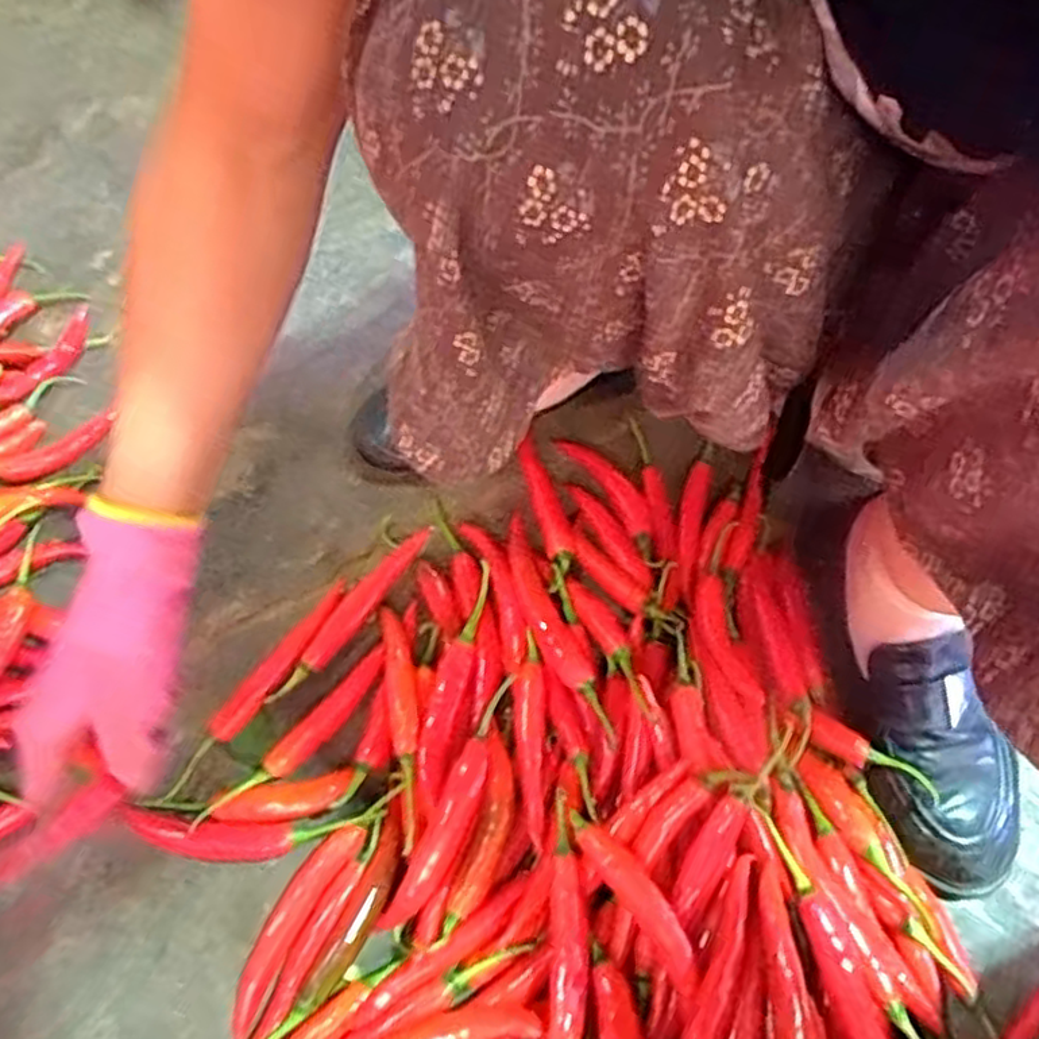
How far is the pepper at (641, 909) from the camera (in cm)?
45.7
